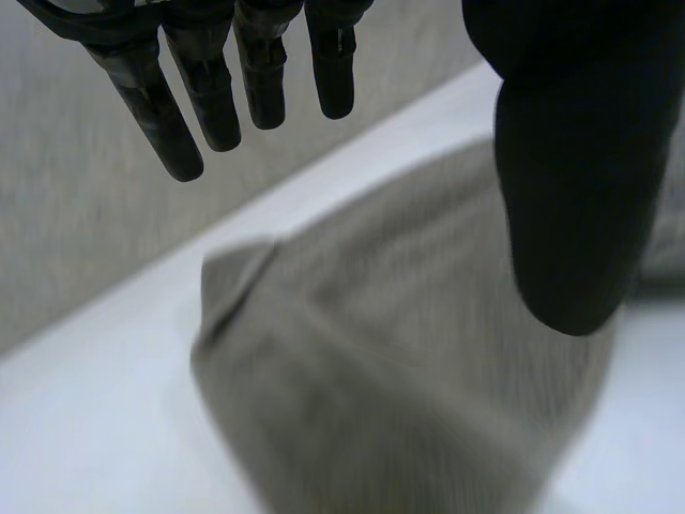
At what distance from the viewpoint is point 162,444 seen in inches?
11.25

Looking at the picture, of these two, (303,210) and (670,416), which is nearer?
(670,416)

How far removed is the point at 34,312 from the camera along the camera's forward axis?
21.85 inches

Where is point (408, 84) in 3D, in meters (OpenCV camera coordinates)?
(0.121, -0.332, 0.786)

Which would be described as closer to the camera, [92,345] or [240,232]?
[92,345]

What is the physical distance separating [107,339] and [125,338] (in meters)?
0.026

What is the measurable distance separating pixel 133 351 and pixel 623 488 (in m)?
0.401

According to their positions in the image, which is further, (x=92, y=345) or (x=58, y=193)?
(x=58, y=193)

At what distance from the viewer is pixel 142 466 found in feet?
0.907

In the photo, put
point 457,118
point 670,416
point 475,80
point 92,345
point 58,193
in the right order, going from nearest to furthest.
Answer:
point 670,416 < point 92,345 < point 58,193 < point 457,118 < point 475,80

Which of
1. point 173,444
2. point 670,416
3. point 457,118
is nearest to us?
point 670,416

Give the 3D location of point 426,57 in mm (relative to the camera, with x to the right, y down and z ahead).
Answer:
(158, -387, 795)

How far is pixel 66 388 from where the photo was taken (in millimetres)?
388

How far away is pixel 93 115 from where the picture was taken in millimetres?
544

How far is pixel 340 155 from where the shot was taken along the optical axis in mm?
741

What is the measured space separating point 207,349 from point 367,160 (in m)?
0.427

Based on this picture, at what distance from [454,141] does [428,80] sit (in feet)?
1.035

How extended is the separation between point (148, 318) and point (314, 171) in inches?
14.85

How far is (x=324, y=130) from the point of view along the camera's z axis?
0.717m

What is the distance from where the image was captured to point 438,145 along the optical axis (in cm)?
57.6

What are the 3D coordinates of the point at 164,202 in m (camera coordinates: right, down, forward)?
(-0.261, -0.084, 0.611)

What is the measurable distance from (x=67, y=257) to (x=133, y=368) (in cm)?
27.4

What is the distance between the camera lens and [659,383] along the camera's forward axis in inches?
9.26
